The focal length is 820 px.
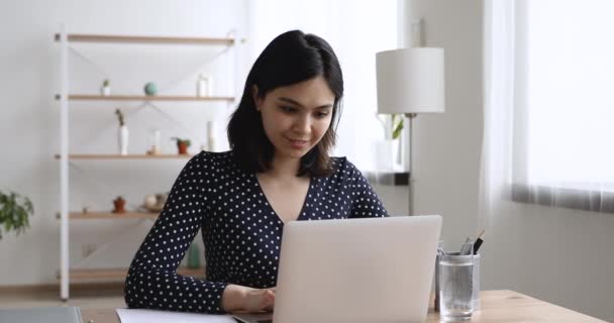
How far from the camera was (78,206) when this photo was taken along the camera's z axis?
5.50m

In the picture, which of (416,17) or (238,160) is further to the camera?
(416,17)

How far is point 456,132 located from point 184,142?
89.6 inches

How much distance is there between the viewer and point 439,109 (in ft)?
10.8

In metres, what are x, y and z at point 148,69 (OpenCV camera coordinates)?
(-1.08, -0.63, 5.57)

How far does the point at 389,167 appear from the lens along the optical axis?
4.43 metres

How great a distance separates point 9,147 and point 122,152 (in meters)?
0.79

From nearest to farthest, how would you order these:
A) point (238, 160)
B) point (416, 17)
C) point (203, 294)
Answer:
point (203, 294) < point (238, 160) < point (416, 17)

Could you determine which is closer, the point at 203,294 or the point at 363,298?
the point at 363,298

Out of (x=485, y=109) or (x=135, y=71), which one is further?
(x=135, y=71)

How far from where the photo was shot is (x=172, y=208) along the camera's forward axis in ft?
5.61

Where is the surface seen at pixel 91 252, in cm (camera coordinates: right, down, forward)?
(-146, 62, 553)

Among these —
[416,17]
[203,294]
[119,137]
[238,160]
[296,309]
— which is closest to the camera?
[296,309]

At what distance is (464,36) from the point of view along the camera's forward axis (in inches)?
138

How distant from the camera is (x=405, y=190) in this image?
4.30 m

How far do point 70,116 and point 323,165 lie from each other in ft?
13.0

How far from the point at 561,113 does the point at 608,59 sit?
28 cm

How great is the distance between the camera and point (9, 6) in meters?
5.35

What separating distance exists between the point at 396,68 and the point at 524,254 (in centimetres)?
88

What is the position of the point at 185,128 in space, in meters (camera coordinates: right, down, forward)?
(-0.83, -0.22, 5.55)

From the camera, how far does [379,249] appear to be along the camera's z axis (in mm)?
1267

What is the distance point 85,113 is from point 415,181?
8.25 feet

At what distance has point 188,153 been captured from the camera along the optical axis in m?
5.39
